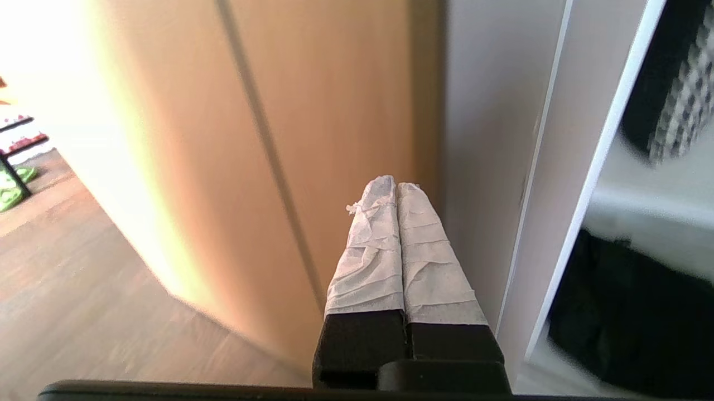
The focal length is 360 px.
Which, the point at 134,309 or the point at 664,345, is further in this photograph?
the point at 134,309

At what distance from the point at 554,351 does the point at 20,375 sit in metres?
1.390

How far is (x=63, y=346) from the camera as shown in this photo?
1065mm

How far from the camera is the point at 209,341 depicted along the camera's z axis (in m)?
1.002

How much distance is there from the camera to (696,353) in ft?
2.146

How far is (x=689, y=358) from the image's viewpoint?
64.7 centimetres

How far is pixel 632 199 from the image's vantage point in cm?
43.9

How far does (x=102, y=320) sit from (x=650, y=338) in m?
1.432

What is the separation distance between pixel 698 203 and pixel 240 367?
0.956 m

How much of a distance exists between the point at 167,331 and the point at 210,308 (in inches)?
7.46

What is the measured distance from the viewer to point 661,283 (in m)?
0.769

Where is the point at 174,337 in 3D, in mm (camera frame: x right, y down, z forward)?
(-527, 379, 1031)

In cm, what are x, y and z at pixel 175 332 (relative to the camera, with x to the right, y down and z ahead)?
(-53.5, 37.1, 104.9)

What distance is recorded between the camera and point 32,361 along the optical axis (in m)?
1.039

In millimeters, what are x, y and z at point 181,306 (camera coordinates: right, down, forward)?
(-559, 316, 1137)

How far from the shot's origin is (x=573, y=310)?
0.714m

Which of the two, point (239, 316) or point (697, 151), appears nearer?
point (697, 151)

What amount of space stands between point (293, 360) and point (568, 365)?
608 mm

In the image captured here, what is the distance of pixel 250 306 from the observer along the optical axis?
2.609ft

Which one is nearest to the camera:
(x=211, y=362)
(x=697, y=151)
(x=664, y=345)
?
(x=697, y=151)

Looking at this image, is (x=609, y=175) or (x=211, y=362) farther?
(x=211, y=362)

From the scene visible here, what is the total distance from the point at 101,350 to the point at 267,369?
0.530m

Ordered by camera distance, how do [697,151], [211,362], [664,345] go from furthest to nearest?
1. [211,362]
2. [664,345]
3. [697,151]
